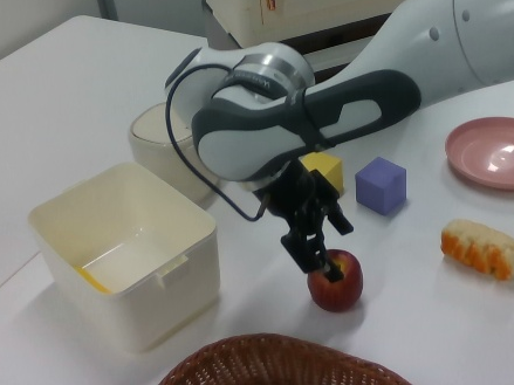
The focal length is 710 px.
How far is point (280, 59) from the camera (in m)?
0.798
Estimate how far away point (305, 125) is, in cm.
69.4
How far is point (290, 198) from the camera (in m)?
0.895
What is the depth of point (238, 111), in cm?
72.7
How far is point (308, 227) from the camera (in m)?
0.913
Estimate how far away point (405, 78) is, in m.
0.650
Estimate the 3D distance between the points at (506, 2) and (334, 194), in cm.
46.3
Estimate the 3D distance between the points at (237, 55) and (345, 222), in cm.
31.9
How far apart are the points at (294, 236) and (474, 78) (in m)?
0.340
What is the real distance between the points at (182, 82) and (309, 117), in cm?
20.5
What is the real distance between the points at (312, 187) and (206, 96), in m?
0.187
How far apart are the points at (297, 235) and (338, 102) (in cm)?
27.2
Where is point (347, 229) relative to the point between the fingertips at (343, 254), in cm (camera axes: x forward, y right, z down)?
3.3, 0.8, -2.8
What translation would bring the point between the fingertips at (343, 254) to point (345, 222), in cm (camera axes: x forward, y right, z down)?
2.6, 0.6, -3.9
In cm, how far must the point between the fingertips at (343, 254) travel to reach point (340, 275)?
5.1
